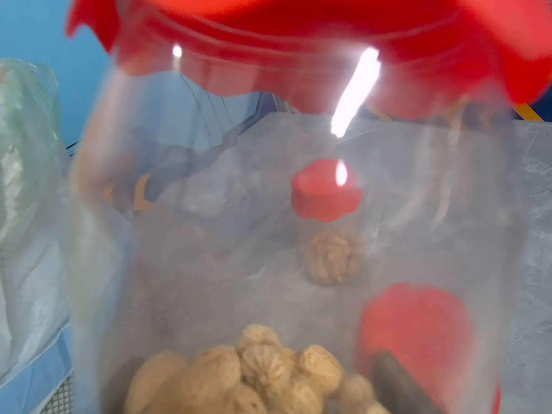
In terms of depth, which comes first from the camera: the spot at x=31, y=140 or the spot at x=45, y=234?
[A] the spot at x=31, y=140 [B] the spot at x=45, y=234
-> [A]
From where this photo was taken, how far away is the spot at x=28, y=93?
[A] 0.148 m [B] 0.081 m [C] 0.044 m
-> [A]
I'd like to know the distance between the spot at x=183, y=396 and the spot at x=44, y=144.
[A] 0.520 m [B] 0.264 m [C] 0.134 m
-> [C]
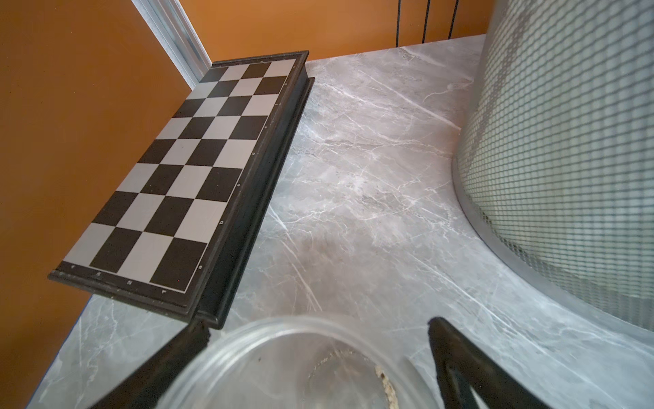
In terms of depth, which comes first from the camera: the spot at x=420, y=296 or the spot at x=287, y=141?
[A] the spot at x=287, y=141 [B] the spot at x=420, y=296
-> [B]
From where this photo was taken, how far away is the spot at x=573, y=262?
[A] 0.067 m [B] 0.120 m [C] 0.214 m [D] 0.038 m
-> [B]
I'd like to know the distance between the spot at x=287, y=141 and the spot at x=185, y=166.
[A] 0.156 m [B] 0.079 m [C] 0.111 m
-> [C]
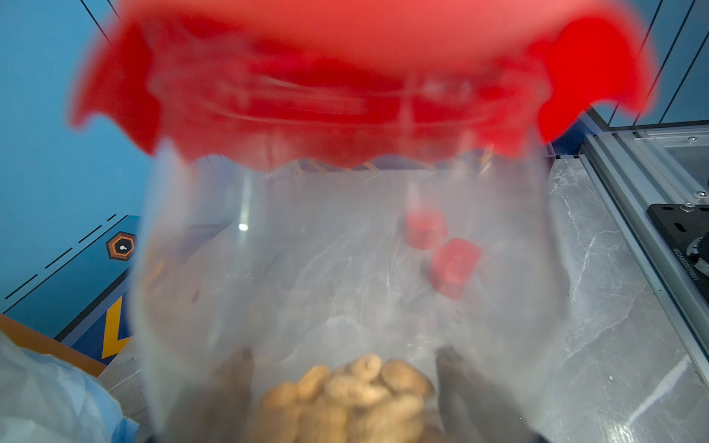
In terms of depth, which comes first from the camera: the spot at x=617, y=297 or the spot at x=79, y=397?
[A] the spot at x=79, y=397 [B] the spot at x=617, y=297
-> [A]
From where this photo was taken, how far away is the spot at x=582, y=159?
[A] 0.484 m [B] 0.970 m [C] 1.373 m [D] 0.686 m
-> [A]
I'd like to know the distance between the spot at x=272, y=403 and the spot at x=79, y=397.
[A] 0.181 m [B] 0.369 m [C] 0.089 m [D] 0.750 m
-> [A]
